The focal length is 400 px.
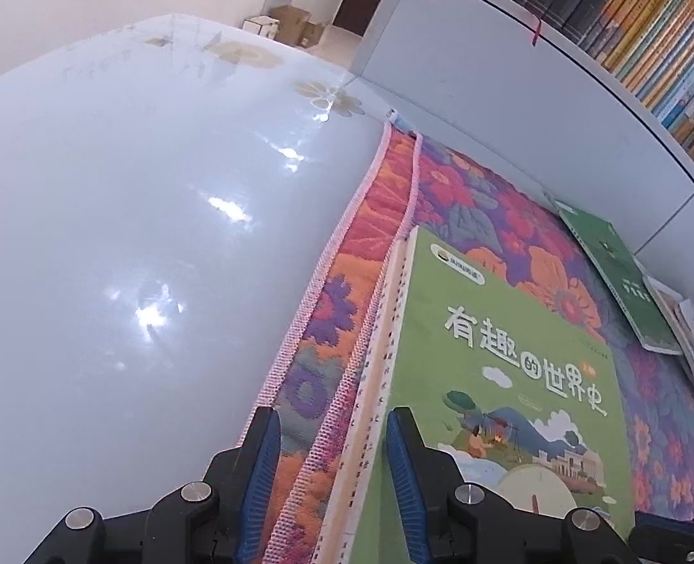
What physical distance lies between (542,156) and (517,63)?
0.130 metres

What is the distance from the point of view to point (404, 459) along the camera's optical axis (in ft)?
0.315

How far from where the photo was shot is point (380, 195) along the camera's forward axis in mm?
266

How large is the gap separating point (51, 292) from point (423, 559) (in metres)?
0.174

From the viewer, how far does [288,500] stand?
0.398 ft

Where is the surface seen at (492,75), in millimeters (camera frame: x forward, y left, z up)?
(415, -180, 257)

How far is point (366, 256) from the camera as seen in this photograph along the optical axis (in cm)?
21.9

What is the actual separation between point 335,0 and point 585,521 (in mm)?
4497

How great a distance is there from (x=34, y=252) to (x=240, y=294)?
4.28 inches

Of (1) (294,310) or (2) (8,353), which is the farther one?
(1) (294,310)

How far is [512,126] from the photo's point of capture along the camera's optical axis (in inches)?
17.74

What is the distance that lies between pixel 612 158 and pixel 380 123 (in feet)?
1.084

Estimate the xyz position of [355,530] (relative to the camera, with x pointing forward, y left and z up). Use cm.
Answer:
(10.3, -0.3, -7.6)

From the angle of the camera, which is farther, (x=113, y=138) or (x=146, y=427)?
(x=113, y=138)

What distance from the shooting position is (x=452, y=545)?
0.065 metres

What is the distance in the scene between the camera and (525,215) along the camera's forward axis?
35.1 centimetres

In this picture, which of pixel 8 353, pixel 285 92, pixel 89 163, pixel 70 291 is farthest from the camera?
pixel 285 92

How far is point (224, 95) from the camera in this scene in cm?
30.5

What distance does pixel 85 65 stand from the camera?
0.273 m

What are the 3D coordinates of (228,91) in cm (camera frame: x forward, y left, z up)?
(31.4, 10.3, 17.4)

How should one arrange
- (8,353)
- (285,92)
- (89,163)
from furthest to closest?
(285,92) → (89,163) → (8,353)

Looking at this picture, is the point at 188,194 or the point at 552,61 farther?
the point at 552,61
